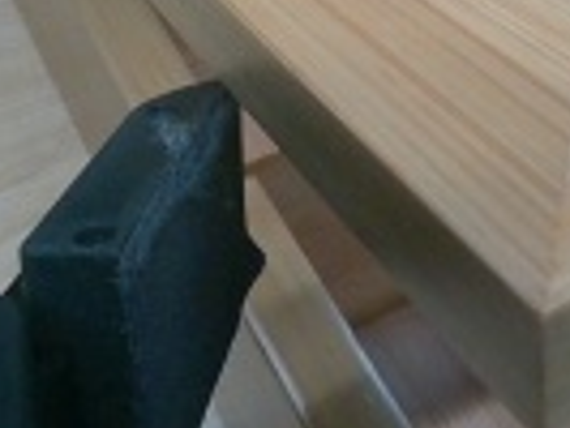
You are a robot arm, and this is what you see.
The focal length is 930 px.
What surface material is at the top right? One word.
Wood
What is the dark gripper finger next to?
The dark gripper finger is next to the edge of a light wooden board.
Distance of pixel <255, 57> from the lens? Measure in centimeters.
9.0 cm
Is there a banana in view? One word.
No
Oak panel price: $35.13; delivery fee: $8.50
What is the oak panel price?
The oak panel price is $35.13.
